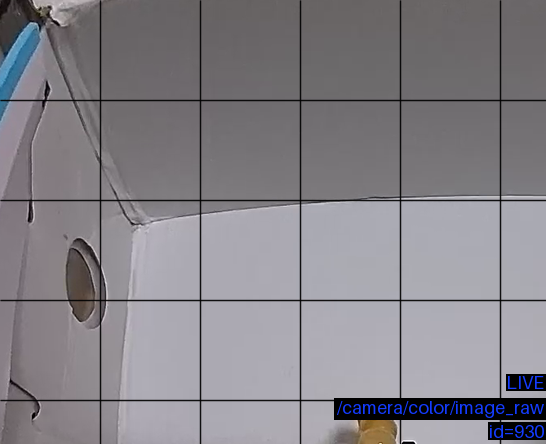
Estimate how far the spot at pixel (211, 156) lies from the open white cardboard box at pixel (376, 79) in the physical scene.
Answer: 7.5 cm
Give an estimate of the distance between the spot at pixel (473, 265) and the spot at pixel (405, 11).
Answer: 11.6 cm
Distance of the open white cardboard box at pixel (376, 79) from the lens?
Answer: 18.5 cm
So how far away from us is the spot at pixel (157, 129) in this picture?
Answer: 19.9 cm
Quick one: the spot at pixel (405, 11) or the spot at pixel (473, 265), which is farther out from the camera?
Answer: the spot at pixel (473, 265)
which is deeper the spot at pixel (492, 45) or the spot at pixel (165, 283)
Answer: the spot at pixel (165, 283)
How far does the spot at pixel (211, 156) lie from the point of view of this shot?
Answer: 21.3 cm
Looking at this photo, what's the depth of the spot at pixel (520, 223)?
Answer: 22.5 cm
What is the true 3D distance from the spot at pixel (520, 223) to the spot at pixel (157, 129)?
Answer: 17.2 cm
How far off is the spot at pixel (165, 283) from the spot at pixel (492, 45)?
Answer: 16.7 cm
